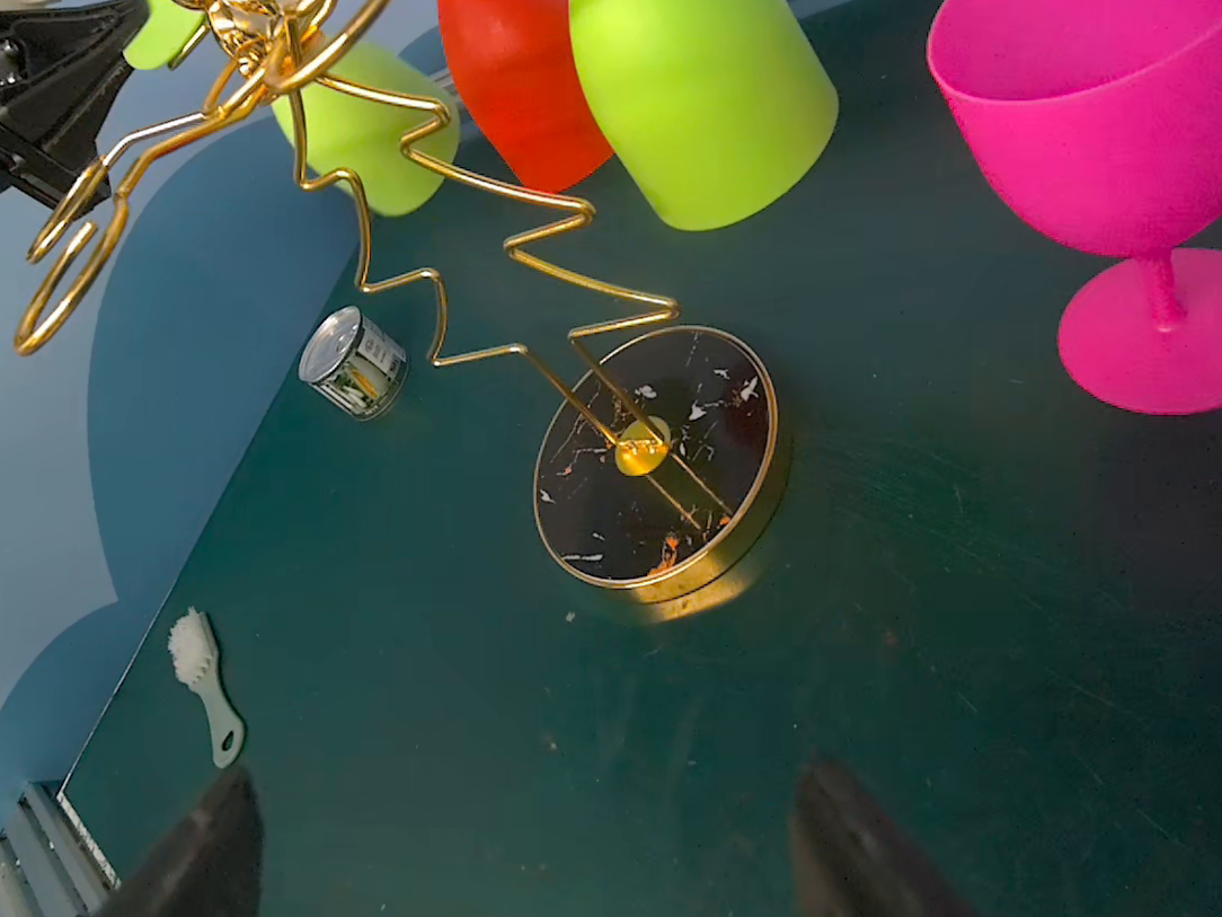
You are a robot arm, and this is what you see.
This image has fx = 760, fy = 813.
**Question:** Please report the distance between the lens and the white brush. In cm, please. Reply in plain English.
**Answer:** Depth: 65.6 cm.

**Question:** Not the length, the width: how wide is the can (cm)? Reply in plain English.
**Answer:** I'd estimate 9.2 cm.

